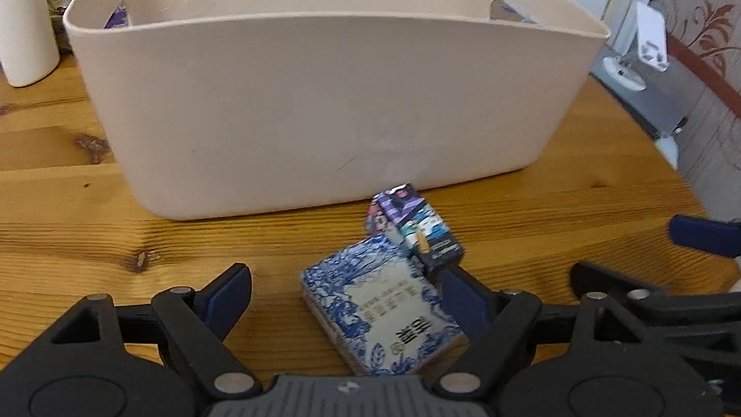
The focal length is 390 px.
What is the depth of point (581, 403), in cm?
4.7
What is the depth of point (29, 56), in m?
0.25
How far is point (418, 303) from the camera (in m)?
0.15
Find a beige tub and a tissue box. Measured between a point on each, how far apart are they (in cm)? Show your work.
Beige tub: pixel (283, 68), depth ≈ 13.0 cm
Tissue box: pixel (377, 308), depth ≈ 15.2 cm
Difference in the image plane ≈ 9.8 cm
Depth difference = 15.2 − 13.0 = 2.2 cm
Distance = √(difference in the image plane² + depth difference²) = √(9.8² + 2.2²) = 10.0 cm
